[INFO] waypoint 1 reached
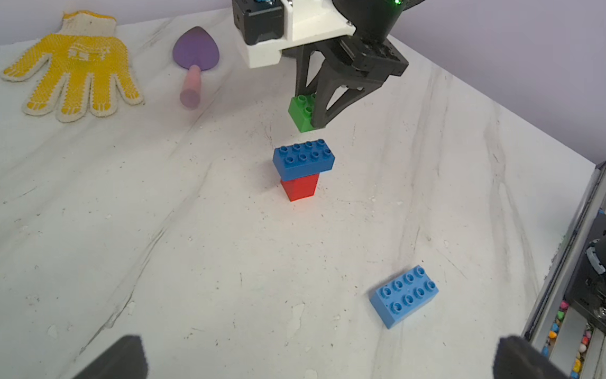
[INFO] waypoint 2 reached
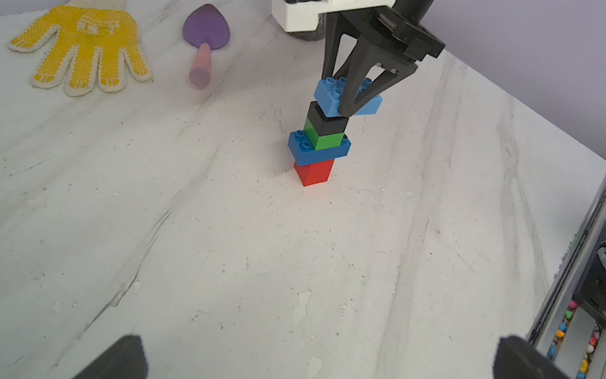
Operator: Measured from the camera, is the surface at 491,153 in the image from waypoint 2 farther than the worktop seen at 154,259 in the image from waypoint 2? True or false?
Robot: true
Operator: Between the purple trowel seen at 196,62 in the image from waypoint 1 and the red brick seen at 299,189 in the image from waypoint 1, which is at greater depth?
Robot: the purple trowel
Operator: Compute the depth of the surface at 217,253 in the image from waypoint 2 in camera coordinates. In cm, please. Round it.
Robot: 35 centimeters
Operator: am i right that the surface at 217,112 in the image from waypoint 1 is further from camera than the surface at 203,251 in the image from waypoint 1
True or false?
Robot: true
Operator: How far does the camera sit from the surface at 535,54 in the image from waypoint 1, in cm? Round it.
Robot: 66 centimeters
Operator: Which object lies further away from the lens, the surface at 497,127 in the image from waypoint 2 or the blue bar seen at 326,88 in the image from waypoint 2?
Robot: the surface at 497,127 in the image from waypoint 2
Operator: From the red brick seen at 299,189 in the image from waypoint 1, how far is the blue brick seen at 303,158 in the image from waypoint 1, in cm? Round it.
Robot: 4 centimeters
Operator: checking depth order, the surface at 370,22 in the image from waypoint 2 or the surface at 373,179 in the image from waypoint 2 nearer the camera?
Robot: the surface at 370,22 in the image from waypoint 2
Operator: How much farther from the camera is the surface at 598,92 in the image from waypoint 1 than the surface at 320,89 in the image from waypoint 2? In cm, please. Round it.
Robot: 28 centimeters
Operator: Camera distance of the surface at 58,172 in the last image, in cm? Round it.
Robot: 37 centimeters
